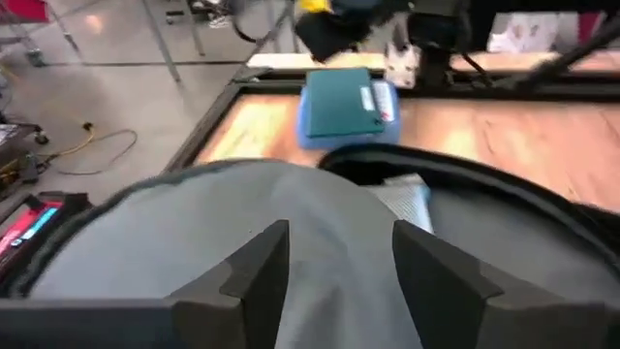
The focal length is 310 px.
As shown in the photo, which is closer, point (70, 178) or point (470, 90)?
point (470, 90)

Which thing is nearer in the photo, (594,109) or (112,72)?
(594,109)

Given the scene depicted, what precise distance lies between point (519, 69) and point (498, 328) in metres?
0.68

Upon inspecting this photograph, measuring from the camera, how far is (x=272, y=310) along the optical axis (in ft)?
0.26

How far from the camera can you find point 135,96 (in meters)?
2.77

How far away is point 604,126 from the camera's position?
459mm

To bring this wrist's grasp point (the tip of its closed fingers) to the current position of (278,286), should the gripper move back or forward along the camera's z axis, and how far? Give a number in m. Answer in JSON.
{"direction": "back", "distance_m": 0.024}

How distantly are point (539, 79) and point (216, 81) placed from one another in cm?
268.3

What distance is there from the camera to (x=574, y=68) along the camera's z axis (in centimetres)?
54.3

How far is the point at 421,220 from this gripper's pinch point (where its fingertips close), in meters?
0.23

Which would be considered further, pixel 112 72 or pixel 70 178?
pixel 112 72

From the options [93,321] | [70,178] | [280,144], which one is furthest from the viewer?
[70,178]

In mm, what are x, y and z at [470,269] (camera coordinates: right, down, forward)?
(35, 20, 69)

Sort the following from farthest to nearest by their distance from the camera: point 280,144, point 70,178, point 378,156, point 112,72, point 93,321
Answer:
point 112,72 → point 70,178 → point 280,144 → point 378,156 → point 93,321

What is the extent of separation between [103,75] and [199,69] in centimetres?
106.0

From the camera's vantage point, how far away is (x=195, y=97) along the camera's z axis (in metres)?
2.64

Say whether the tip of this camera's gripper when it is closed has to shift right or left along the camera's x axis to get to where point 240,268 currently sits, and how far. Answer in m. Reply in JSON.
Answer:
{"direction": "left", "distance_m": 0.026}

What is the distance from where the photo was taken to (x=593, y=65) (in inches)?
21.63

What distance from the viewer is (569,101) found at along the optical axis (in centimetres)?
50.9

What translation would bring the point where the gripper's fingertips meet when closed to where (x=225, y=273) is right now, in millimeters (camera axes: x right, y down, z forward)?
(-29, 2, -43)

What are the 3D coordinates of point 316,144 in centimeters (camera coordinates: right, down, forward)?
(0.6, -4.9, 47.6)

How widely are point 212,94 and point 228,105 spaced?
2.22m

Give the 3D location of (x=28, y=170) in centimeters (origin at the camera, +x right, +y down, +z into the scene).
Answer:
(-191.3, -4.9, 208.9)

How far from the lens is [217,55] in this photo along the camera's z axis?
125.31 inches

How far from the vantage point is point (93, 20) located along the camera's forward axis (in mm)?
4433

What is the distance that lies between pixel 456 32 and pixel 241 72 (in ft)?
1.38

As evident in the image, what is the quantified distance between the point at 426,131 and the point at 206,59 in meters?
3.12
